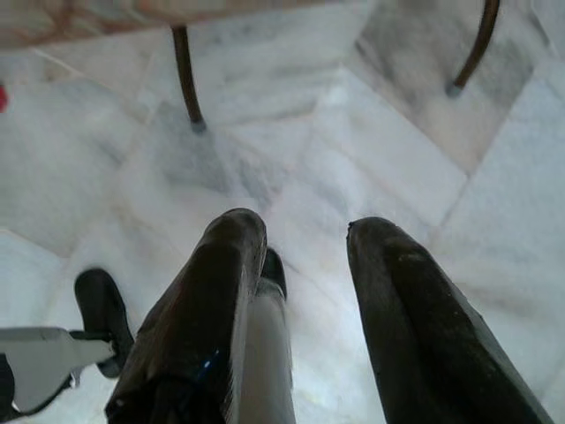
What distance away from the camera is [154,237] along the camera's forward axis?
63.1cm

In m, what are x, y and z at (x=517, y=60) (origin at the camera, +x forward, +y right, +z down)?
(0.638, 0.443, -0.274)

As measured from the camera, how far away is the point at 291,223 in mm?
636

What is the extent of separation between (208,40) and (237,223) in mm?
645

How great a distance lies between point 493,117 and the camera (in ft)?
2.091

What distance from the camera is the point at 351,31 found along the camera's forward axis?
2.107 ft

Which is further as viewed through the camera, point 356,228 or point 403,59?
point 403,59

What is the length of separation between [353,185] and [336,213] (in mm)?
60

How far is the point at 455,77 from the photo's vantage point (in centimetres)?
63.9

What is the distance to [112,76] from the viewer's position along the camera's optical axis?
0.635 m

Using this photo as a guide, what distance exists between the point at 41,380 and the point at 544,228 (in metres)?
0.798

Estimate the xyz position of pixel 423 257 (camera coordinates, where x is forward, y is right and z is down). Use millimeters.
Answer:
(71, 30, 10)

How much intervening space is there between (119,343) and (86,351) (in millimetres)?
115

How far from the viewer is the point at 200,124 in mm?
634

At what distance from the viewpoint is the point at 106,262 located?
2.066 ft

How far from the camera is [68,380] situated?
427 millimetres

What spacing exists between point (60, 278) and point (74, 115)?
29.5cm

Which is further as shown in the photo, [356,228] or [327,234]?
[327,234]

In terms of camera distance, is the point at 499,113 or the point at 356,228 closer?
the point at 356,228

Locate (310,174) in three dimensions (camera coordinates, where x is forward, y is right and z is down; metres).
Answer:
(0.637, 0.059, -0.063)

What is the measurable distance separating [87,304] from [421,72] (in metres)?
0.721
